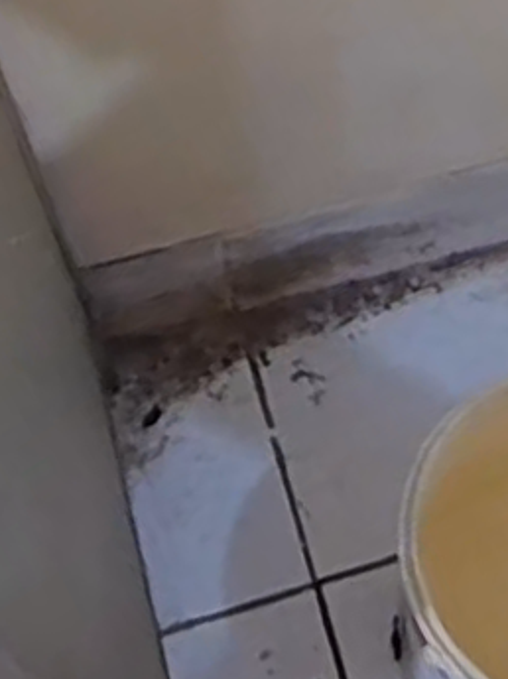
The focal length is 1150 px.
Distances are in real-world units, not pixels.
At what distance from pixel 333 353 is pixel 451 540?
18.9 centimetres

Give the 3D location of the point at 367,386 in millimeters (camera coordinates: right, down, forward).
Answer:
(80, 33, 818)

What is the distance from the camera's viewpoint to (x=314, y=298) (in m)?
0.86

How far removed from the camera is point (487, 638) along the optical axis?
0.69 meters

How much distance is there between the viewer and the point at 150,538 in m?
0.78

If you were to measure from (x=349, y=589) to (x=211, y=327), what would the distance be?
8.62 inches

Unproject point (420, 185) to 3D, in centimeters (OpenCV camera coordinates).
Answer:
(11.3, -10.4, 77.2)

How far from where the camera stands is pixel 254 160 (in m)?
0.69

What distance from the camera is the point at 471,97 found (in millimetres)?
687

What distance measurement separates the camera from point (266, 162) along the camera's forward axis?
69.0cm

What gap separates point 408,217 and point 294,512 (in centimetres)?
21.3

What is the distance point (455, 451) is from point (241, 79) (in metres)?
0.23

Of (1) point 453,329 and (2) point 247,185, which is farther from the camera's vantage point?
(1) point 453,329

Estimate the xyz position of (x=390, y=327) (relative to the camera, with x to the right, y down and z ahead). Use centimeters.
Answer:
(9.9, -0.9, 83.3)

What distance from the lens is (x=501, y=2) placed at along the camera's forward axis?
2.019ft

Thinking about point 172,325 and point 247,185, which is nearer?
point 247,185

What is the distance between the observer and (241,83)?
622 mm

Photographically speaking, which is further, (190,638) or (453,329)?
(453,329)

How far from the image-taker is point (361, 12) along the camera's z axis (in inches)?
23.12

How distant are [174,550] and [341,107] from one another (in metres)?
0.31

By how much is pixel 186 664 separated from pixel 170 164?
304 millimetres
